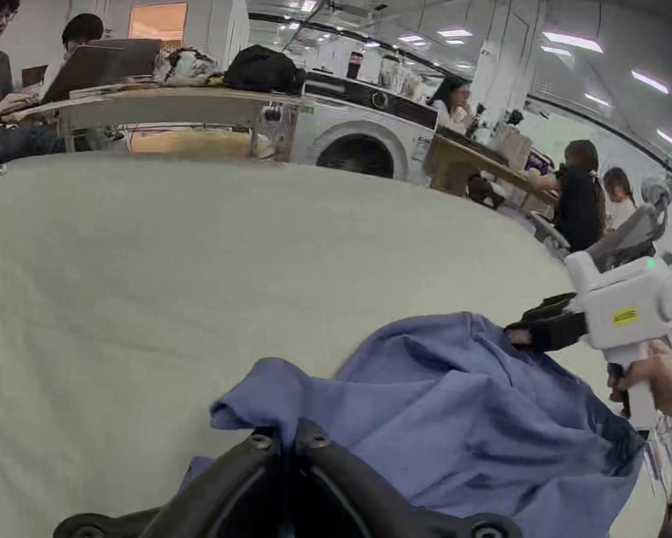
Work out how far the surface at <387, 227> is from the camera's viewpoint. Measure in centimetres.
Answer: The depth is 52.0 centimetres.
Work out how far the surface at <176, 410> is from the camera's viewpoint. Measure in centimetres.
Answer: It's roughly 15.4 centimetres from the lens.
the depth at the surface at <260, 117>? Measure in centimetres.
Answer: Estimated at 93.4 centimetres.
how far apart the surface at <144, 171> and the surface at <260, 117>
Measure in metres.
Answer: About 0.593 metres, straight-line.
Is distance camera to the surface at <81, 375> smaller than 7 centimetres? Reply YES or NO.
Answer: NO
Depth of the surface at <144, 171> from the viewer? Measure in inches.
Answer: It's roughly 18.8 inches from the lens.
